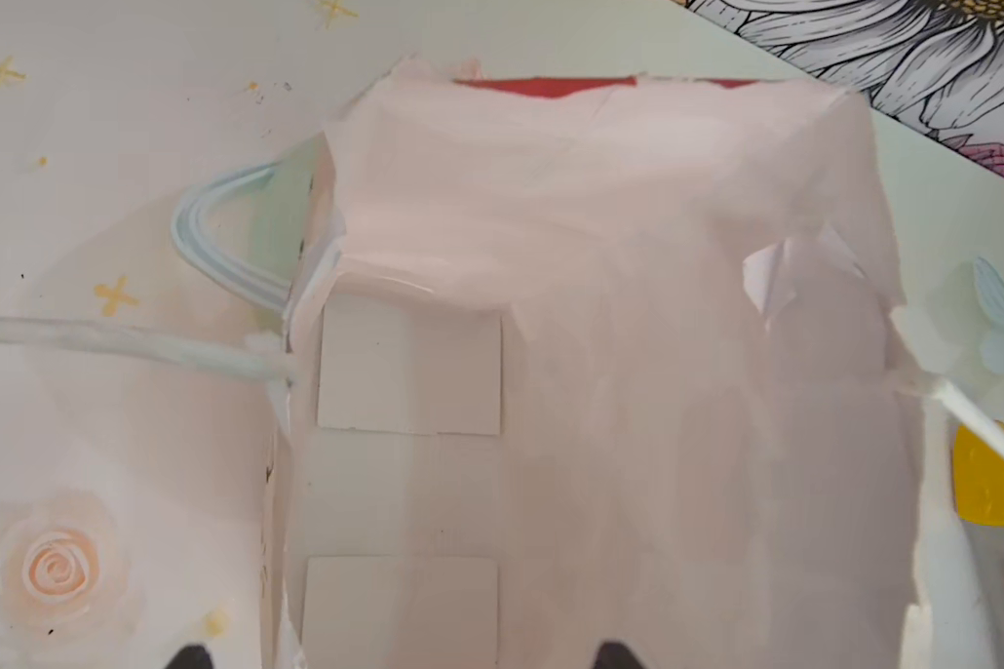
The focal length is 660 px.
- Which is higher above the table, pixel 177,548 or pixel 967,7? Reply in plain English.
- It's pixel 967,7.
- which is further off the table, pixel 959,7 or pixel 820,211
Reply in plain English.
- Pixel 820,211 is higher.
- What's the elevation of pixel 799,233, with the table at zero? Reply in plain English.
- It's 9.2in up.
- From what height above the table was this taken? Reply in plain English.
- The camera is at 14.8in.
